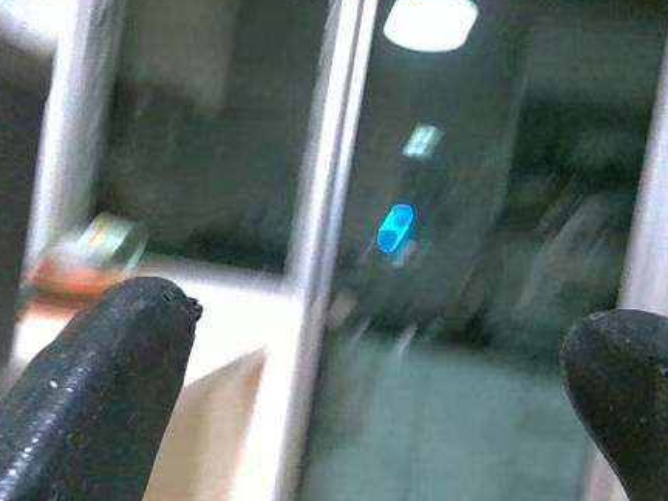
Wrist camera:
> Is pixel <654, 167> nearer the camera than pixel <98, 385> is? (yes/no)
no
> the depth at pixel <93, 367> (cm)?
around 6.9 cm
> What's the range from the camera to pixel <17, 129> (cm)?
around 45.8 cm
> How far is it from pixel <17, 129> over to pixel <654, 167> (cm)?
around 93.2 cm
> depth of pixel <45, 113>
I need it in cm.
around 48.6 cm
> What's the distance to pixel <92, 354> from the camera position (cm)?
around 7.0 cm
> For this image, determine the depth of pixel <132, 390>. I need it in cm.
around 7.5 cm
